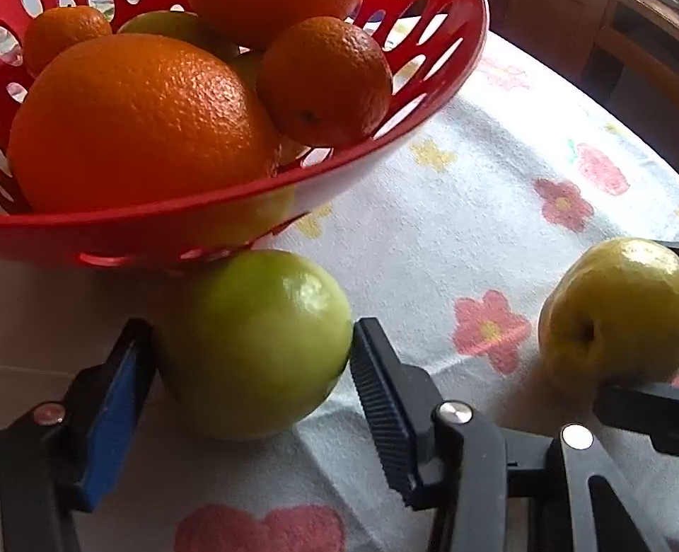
Q: Is it the case that the spot at pixel (128, 42) is closer to the camera than the spot at pixel (601, 170)?
A: yes
Q: The spot at pixel (380, 72): more than 60 millimeters from the lens or not?
A: yes
Q: Figure out whether the spot at pixel (347, 547) or the spot at pixel (399, 202) is nearer the camera.
A: spot at pixel (347, 547)
Q: Is the spot at pixel (68, 76) at less than 200 millimeters from the camera?
A: yes
Q: Judging from the image, how far is the spot at pixel (399, 202) from the spot at pixel (601, 170)? Report lengths in millimetres. Number only.
A: 149
Q: Camera distance of the spot at pixel (207, 280)? Report lengths in millimetres. Number only.
A: 101
Q: Work out how far the spot at pixel (380, 72) is from the spot at pixel (347, 547). Report lengths in millimetres. Number only.
A: 146
